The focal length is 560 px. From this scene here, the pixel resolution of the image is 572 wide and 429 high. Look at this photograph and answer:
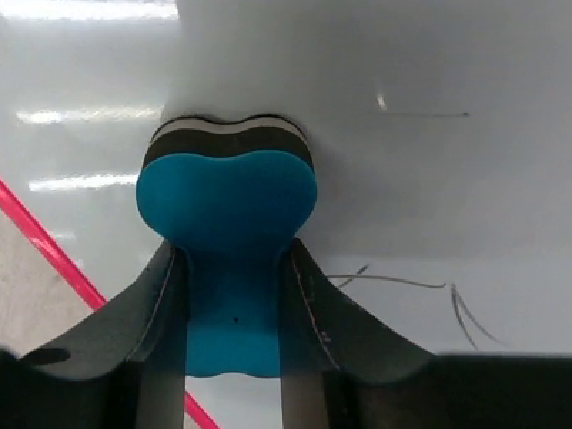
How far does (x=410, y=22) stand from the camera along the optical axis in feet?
0.405

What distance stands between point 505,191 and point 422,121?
1.23 inches

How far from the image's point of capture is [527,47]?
12.6 centimetres

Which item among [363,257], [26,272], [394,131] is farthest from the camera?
[26,272]

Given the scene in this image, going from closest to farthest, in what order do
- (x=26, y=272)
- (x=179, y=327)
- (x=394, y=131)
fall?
(x=179, y=327) → (x=394, y=131) → (x=26, y=272)

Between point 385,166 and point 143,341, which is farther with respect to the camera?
point 385,166

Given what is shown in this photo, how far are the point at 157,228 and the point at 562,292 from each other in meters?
0.118

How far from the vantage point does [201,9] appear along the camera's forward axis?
117mm

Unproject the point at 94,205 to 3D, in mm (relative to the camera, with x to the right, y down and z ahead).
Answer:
(-50, -2, 142)

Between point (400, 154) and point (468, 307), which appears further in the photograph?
point (468, 307)

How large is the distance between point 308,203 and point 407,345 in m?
0.047

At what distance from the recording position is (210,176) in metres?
0.119

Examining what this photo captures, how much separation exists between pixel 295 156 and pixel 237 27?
32 millimetres

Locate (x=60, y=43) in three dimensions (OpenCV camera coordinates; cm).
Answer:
(-5.0, -3.8, 11.8)

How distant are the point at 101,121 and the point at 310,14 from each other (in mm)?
54

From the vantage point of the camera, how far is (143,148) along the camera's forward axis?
0.439 ft

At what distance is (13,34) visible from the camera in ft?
0.382

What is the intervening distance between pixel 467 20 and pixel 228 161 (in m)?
0.061

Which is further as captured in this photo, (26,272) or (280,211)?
(26,272)

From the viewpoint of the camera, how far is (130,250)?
0.152m

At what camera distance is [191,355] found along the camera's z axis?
143mm

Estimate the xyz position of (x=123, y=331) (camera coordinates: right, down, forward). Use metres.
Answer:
(-0.025, 0.018, 0.085)

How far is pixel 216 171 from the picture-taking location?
0.118m
